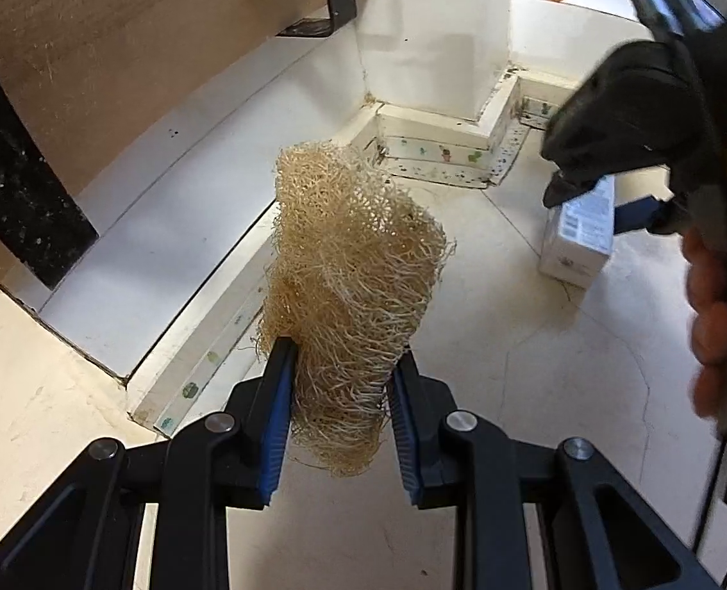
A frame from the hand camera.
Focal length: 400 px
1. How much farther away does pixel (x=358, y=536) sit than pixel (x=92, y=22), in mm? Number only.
96
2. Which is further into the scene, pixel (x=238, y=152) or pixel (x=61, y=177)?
pixel (x=238, y=152)
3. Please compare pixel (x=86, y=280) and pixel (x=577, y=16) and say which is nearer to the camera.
pixel (x=86, y=280)
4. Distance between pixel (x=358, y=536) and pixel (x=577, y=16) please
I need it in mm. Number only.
363
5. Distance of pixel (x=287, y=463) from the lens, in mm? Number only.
183
